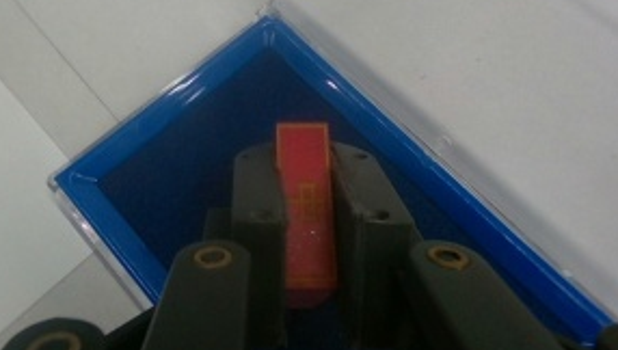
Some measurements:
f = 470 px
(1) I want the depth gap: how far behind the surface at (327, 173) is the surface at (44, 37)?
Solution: 5.7 centimetres.
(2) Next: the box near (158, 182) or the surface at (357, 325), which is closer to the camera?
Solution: The surface at (357, 325).
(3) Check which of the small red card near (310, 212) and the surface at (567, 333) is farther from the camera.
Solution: The surface at (567, 333).
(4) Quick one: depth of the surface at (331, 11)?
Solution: 16.9 centimetres.
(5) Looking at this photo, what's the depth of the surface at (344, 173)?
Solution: 9.2 centimetres.
